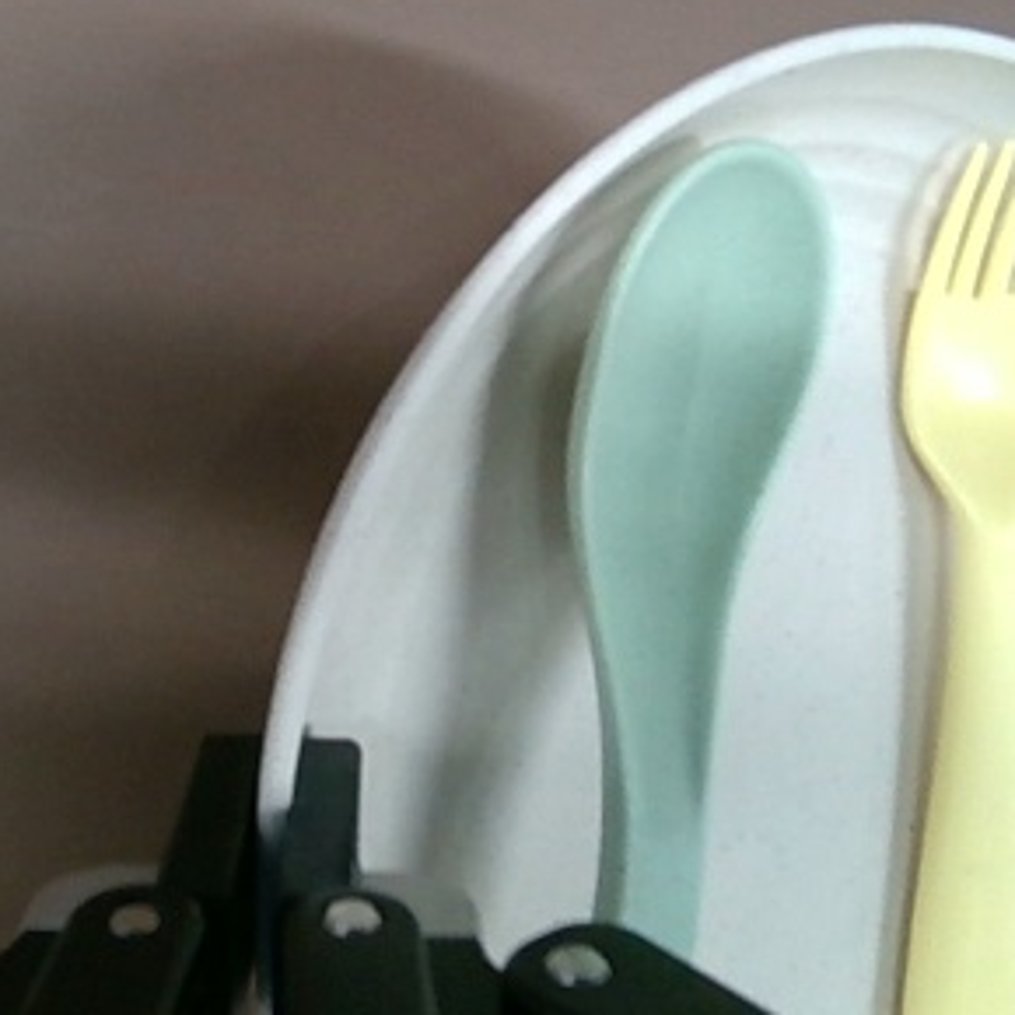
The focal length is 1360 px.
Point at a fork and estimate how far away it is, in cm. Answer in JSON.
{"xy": [985, 288], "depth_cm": 19.5}
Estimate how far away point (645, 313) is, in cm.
16.7
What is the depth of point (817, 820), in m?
0.203
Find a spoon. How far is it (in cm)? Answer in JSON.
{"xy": [712, 316], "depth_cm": 17.3}
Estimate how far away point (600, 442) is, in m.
0.165
